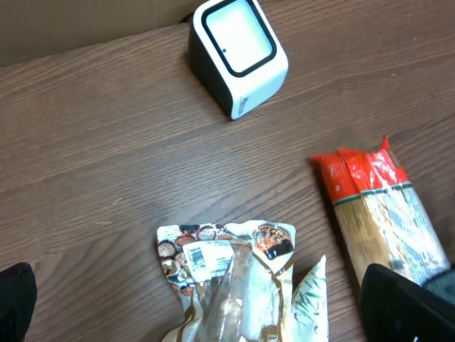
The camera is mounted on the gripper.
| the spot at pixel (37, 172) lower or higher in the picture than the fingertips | Higher |
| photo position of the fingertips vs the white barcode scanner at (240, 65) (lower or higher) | Lower |
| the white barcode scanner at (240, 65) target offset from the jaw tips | 5.3 centimeters right, 2.7 centimeters up, 29.8 centimeters forward |
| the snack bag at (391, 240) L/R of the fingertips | Right |
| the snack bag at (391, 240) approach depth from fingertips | 19.4 centimeters |
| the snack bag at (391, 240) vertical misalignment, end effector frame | 14.0 centimeters down |
